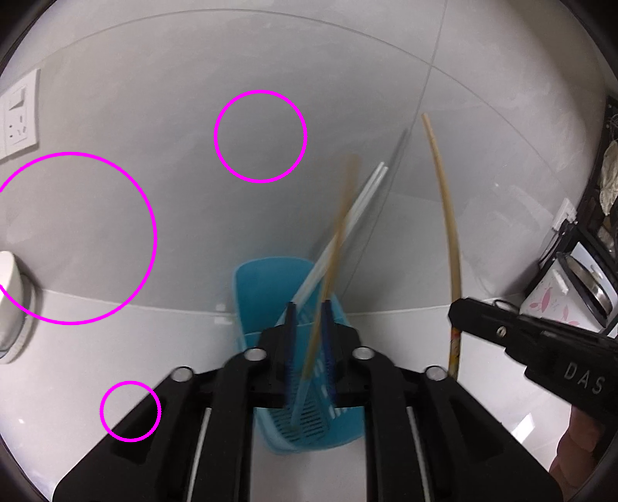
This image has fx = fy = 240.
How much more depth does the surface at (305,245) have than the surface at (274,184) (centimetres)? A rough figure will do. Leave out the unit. 5
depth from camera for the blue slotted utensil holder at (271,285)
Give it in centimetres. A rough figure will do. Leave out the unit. 22
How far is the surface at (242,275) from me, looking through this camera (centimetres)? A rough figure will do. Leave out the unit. 19
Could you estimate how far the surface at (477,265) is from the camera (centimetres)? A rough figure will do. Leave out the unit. 33
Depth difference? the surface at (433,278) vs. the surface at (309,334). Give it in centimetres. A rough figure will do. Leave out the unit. 15
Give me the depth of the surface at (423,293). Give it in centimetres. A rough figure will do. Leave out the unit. 34
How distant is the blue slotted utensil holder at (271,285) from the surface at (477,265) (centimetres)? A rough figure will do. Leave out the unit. 34
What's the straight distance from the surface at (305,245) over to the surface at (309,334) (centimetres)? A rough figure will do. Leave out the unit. 9
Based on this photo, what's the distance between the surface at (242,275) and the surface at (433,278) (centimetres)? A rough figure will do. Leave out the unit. 28
